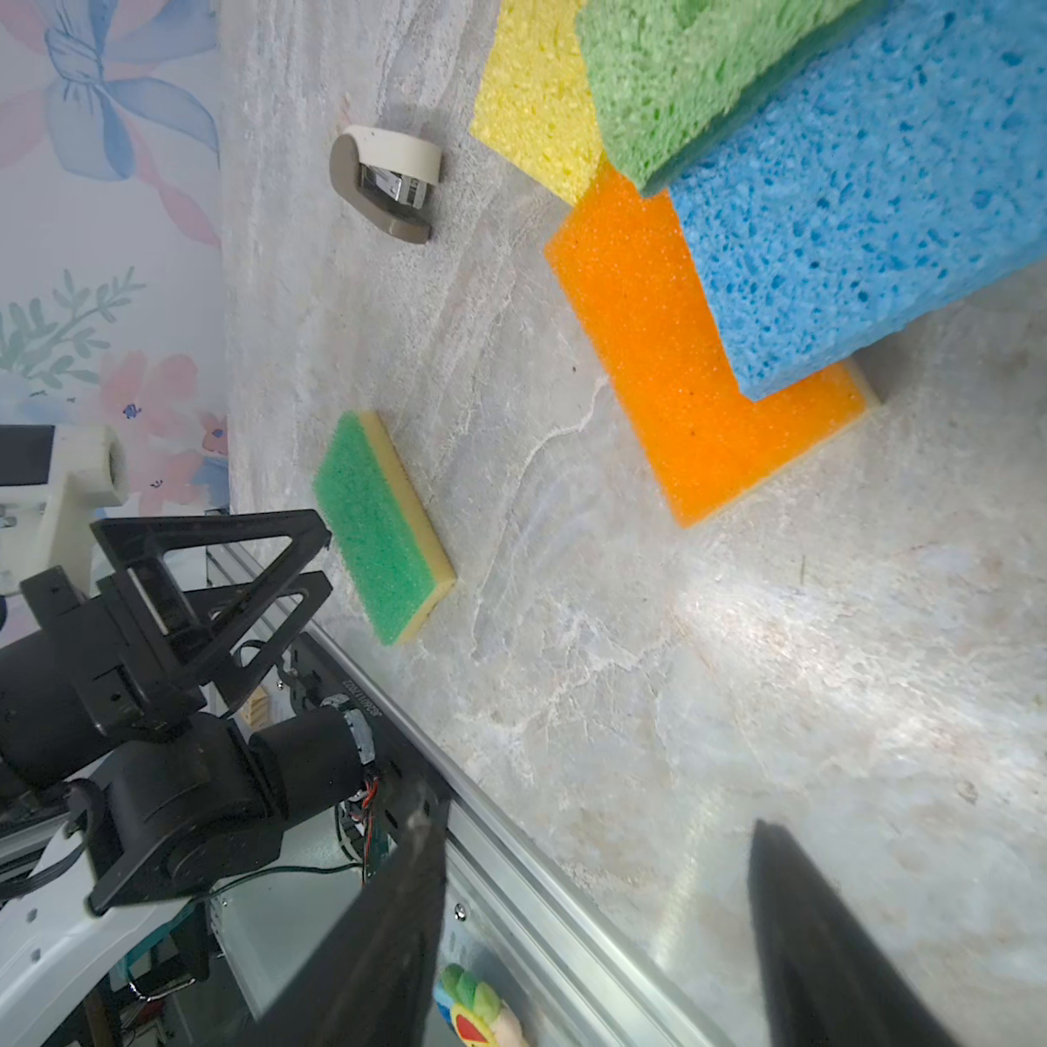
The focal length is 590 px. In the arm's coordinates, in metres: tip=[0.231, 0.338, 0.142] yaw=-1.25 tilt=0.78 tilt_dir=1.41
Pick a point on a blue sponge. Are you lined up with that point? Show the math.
Blue sponge: pixel (981, 128)
Spot straight below the gripper: (847, 645)
Gap right in the image ≈ 0.032 m
Gap up in the image ≈ 0.127 m
Image right, in the arm's axes = (cos(yaw), sin(yaw)) = (cos(-1.25), sin(-1.25)) = (0.315, -0.949)
Image up, in the arm's axes = (-sin(yaw), cos(yaw)) = (0.949, 0.315)
Move = gap right × image right + gap up × image up = 0.032 × (0.315, -0.949) + 0.127 × (0.949, 0.315) = (0.131, 0.010) m
Target = tip + move = (0.231, 0.338) + (0.131, 0.010) = (0.362, 0.348) m
Distance to move = √(0.131² + 0.010²) = 0.131 m
Lined up (within 0.02 m)? 0.131 ≥ 0.02, so no
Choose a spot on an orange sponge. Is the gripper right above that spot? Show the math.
Orange sponge: pixel (719, 441)
Spot straight below the gripper: (847, 645)
Gap right in the image ≈ -0.035 m
Gap up in the image ≈ 0.061 m
Image right, in the arm's axes = (cos(yaw), sin(yaw)) = (cos(-1.25), sin(-1.25)) = (0.315, -0.949)
Image up, in the arm's axes = (-sin(yaw), cos(yaw)) = (0.949, 0.315)
Move = gap right × image right + gap up × image up = -0.035 × (0.315, -0.949) + 0.061 × (0.949, 0.315) = (0.047, 0.052) m
Target = tip + move = (0.231, 0.338) + (0.047, 0.052) = (0.278, 0.390) m
Distance to move = √(0.047² + 0.052²) = 0.070 m
Lined up (within 0.02 m)? 0.070 ≥ 0.02, so no
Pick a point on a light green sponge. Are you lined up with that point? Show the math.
Light green sponge: pixel (393, 554)
Spot straight below the gripper: (847, 645)
Gap right in the image ≈ -0.243 m
Gap up in the image ≈ 0.002 m
Image right, in the arm's axes = (cos(yaw), sin(yaw)) = (cos(-1.25), sin(-1.25)) = (0.315, -0.949)
Image up, in the arm's axes = (-sin(yaw), cos(yaw)) = (0.949, 0.315)
Move = gap right × image right + gap up × image up = -0.243 × (0.315, -0.949) + 0.002 × (0.949, 0.315) = (-0.075, 0.231) m
Target = tip + move = (0.231, 0.338) + (-0.075, 0.231) = (0.156, 0.569) m
Distance to move = √((-0.075)² + 0.231²) = 0.243 m
Lined up (within 0.02 m)? 0.243 ≥ 0.02, so no
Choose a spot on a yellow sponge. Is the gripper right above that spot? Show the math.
Yellow sponge: pixel (532, 118)
Spot straight below the gripper: (847, 645)
Gap right in the image ≈ -0.118 m
Gap up in the image ≈ 0.176 m
Image right, in the arm's axes = (cos(yaw), sin(yaw)) = (cos(-1.25), sin(-1.25)) = (0.315, -0.949)
Image up, in the arm's axes = (-sin(yaw), cos(yaw)) = (0.949, 0.315)
Move = gap right × image right + gap up × image up = -0.118 × (0.315, -0.949) + 0.176 × (0.949, 0.315) = (0.130, 0.167) m
Target = tip + move = (0.231, 0.338) + (0.130, 0.167) = (0.361, 0.505) m
Distance to move = √(0.130² + 0.167²) = 0.212 m
Lined up (within 0.02 m)? 0.212 ≥ 0.02, so no
